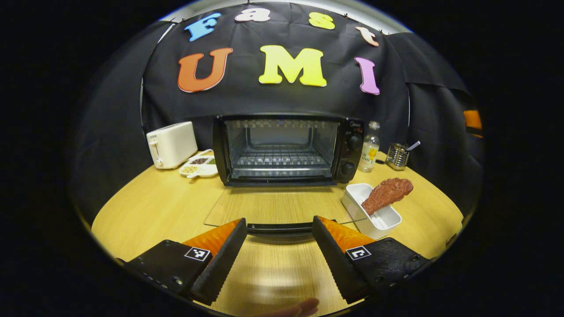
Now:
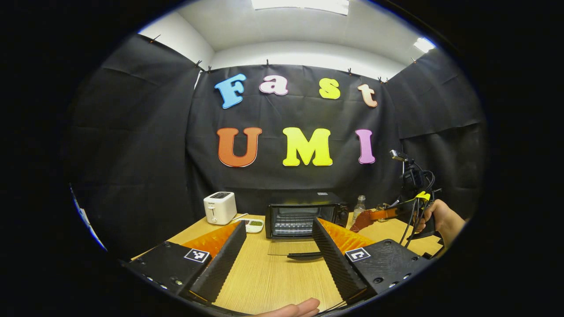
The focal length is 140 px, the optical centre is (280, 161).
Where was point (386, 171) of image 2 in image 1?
[392, 108]
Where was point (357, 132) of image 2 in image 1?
[357, 59]
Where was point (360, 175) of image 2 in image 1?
[360, 108]
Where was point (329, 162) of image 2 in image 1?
[323, 82]
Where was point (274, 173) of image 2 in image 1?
[247, 93]
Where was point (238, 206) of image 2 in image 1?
[199, 141]
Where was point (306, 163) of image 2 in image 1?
[290, 80]
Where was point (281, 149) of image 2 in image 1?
[258, 66]
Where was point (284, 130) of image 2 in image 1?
[262, 48]
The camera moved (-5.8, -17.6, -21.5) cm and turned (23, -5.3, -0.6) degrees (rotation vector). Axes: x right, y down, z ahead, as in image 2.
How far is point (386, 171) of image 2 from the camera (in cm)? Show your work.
Same point in image 1: (392, 108)
Lens distortion: too large to triangulate
Estimated depth ≈ 85.8 cm
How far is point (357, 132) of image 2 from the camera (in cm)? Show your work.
Same point in image 1: (357, 59)
Lens distortion: too large to triangulate
Estimated depth ≈ 88.6 cm
